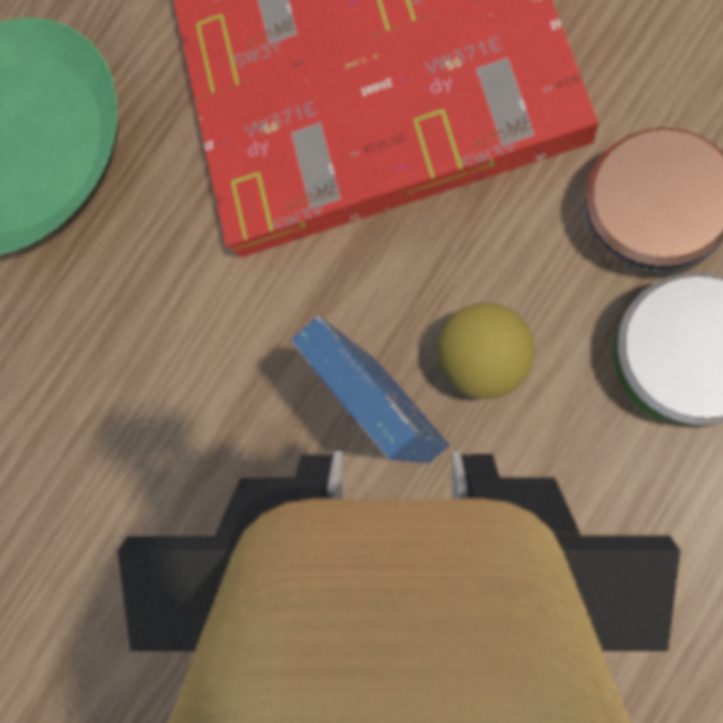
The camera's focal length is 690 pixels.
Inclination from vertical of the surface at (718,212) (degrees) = 90
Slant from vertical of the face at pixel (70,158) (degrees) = 90
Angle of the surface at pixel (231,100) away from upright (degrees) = 90
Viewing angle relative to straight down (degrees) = 16
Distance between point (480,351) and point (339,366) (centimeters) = 10.0
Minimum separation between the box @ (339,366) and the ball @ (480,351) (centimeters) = 2.5
